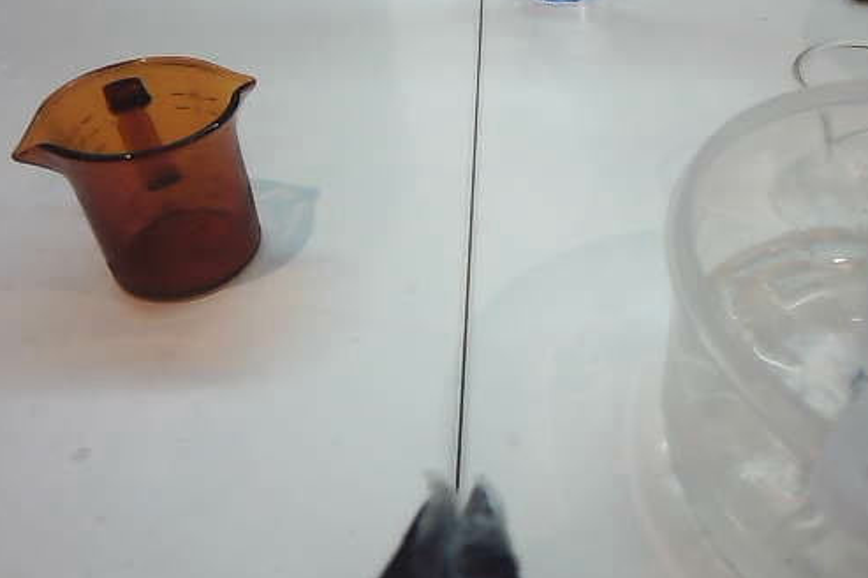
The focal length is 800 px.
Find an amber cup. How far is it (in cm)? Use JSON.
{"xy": [138, 134], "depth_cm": 27.4}
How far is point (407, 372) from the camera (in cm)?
24.7
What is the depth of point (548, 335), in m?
0.260
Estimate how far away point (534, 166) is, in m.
0.330
